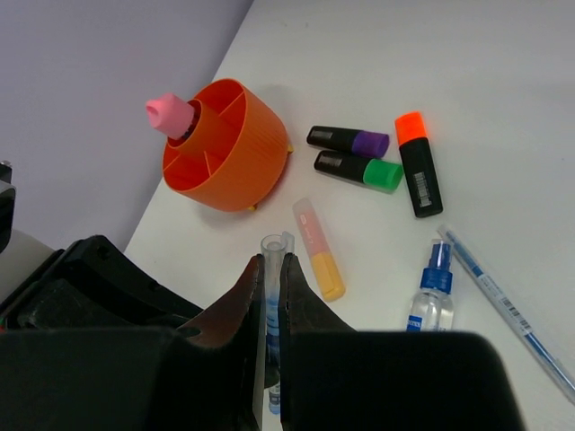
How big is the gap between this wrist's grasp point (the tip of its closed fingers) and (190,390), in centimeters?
11.0

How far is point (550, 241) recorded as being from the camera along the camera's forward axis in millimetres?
250

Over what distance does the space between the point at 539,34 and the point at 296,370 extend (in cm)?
38.8

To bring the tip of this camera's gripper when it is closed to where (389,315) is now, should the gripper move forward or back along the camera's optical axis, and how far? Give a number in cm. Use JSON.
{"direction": "forward", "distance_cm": 15.5}

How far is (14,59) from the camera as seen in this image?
18.44 inches

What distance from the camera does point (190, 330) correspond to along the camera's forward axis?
0.074 meters

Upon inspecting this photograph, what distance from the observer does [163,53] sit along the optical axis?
58.8 cm

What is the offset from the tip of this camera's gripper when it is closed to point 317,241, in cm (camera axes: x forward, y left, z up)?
(21.5, -3.4, -0.4)

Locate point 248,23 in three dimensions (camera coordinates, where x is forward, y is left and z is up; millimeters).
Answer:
(621, 72, 343)

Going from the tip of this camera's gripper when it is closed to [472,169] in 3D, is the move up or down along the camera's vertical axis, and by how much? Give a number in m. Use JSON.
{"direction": "up", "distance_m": 0.061}

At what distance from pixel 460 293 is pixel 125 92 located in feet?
1.836

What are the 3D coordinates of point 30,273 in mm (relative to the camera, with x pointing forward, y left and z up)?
(175, 129, -28)

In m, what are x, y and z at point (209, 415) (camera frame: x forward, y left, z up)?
(0.048, 0.011, -0.027)

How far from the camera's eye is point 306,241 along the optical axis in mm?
373

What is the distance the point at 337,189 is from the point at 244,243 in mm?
139

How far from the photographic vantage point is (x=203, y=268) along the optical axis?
0.479 metres

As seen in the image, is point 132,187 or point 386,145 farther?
point 132,187

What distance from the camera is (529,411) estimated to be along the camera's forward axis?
0.747 ft

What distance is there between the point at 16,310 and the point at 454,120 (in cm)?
34.7

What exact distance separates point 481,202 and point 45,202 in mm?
595

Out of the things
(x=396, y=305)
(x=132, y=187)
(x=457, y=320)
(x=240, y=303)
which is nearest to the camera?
(x=240, y=303)

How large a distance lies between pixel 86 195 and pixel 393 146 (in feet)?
1.623

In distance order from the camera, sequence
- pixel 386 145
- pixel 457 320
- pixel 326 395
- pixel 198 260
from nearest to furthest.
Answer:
pixel 326 395 → pixel 457 320 → pixel 386 145 → pixel 198 260

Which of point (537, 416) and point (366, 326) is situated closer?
point (537, 416)

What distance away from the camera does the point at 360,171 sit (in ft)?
1.158

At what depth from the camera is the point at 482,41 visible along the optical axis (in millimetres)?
334

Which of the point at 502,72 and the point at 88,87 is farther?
the point at 88,87
